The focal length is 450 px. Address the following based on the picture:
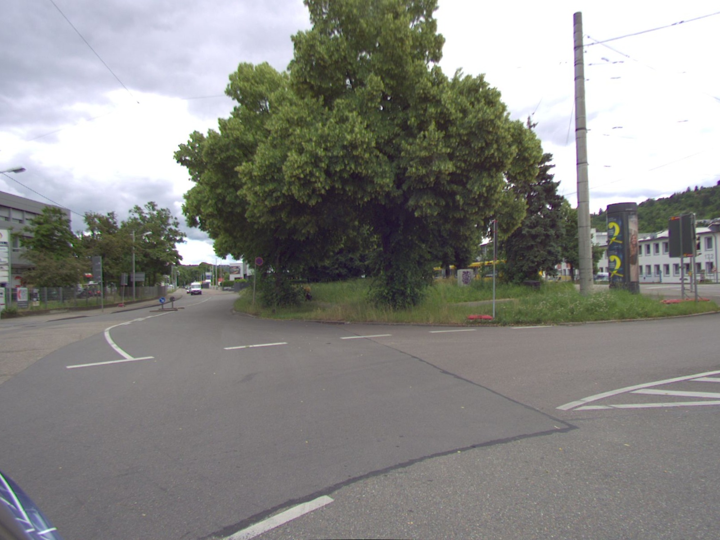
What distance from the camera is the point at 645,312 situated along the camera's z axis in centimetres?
1506

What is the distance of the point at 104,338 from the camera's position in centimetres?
1423

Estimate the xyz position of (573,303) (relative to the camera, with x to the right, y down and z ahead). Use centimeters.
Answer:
(841, 128, 1752)

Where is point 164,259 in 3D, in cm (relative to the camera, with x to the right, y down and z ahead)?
(-2927, -155, 6767)

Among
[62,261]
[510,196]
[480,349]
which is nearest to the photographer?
[480,349]

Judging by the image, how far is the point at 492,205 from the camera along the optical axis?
51.3 ft

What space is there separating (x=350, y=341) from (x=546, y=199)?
2410 centimetres

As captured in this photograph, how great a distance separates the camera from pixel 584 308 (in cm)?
1586

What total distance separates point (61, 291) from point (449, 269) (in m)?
32.1

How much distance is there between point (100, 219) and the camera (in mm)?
50338

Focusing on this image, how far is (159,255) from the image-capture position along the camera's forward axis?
6772 centimetres

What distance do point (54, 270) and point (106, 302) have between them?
8.07 meters

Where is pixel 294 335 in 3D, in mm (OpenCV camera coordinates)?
(-1996, 1940, 13743)

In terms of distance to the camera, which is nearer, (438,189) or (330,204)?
(438,189)

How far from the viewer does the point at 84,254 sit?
46341 mm

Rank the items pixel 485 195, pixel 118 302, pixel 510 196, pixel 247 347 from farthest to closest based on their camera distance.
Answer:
1. pixel 118 302
2. pixel 510 196
3. pixel 485 195
4. pixel 247 347

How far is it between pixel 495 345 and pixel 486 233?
31.1ft

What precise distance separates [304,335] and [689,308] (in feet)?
43.2

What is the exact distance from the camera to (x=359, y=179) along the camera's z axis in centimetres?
1604

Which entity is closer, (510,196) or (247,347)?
(247,347)

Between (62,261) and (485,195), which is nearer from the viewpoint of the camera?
(485,195)

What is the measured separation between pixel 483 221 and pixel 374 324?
6.78 m

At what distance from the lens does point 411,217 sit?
18.5 meters
